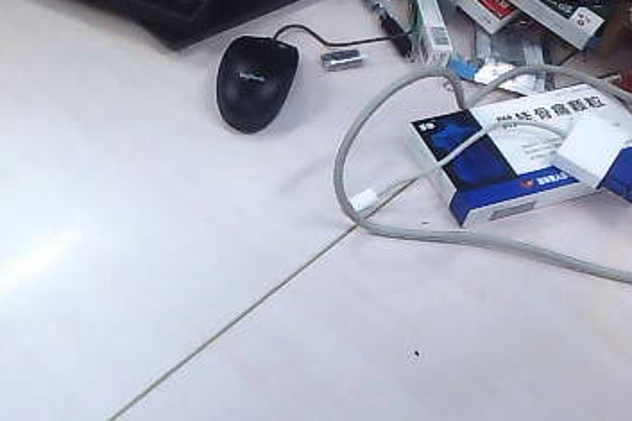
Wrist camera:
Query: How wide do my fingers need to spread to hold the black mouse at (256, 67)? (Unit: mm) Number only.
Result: 56
